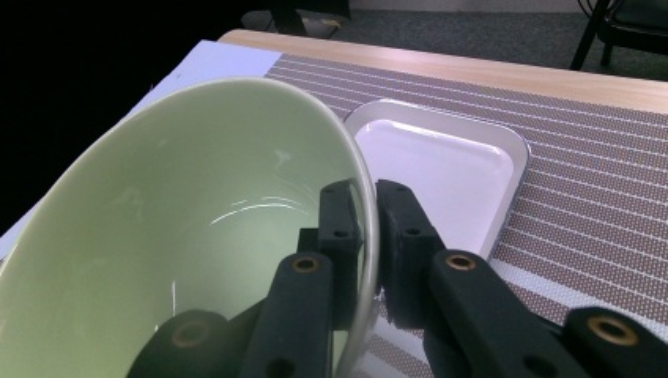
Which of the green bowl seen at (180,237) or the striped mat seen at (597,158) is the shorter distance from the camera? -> green bowl
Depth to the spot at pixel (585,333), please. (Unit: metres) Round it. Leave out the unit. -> 0.05
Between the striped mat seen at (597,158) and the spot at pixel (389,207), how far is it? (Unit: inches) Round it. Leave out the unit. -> 9
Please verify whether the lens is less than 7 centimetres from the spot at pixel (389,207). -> no
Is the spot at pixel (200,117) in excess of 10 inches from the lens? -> no
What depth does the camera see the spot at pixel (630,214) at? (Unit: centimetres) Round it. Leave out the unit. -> 22
